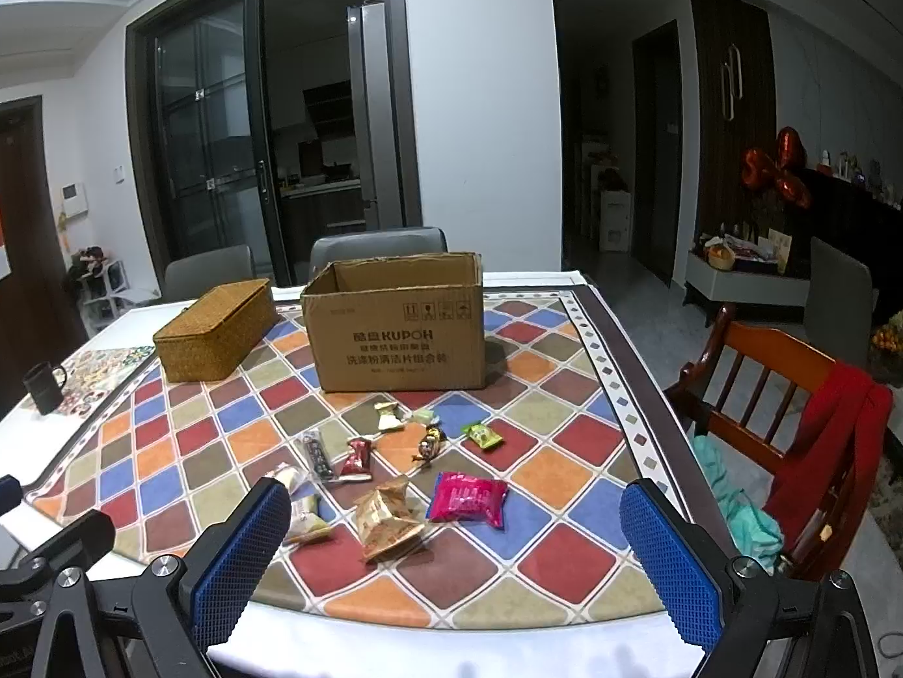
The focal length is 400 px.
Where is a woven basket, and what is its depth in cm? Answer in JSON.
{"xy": [213, 337], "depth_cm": 57.9}
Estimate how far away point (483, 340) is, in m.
0.503
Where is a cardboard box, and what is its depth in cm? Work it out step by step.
Position in the image: (390, 325)
Edge pixels: (307, 329), (482, 319)
Size in pixels = √((482 − 307)² + (329 − 319)²) = 175 px
Physical size ≈ 22.7 cm
Distance from the camera = focal length × physical size / size in pixels = 400 × 22.7 / 175 = 51.9 cm
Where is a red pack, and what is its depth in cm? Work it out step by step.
Position in the image: (462, 495)
Edge pixels: (433, 495), (502, 503)
Size in pixels = √((502 − 433)² + (503 − 495)²) = 69 px
Physical size ≈ 6.6 cm
Distance from the camera = focal length × physical size / size in pixels = 400 × 6.6 / 69 = 38.3 cm
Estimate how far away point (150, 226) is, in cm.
165.4
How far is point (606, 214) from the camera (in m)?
3.406
